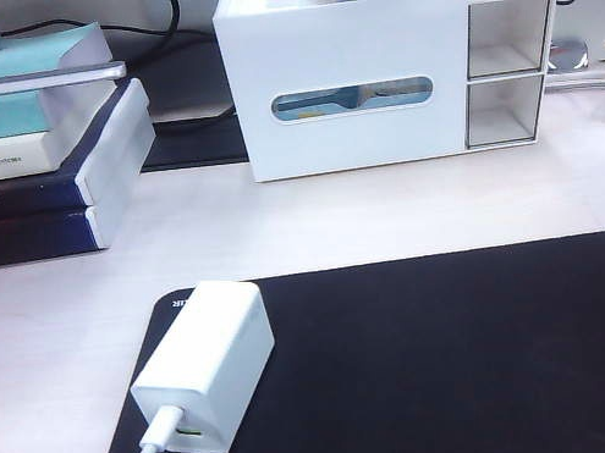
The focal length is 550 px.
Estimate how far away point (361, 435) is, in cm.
24.1
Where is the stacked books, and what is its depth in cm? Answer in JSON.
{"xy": [39, 160], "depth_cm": 37.5}
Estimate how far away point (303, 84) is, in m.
0.41
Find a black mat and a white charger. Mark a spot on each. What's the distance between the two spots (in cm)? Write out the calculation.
Black mat: at (516, 404), depth ≈ 24.6 cm
White charger: at (204, 368), depth ≈ 22.8 cm
Difference across the image ≈ 13.4 cm
Depth difference = 24.6 - 22.8 = 1.8 cm
Distance = √(difference across the image² + depth difference²) = √(13.4² + 1.8²) = 13.5 cm
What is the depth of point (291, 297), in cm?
32.0
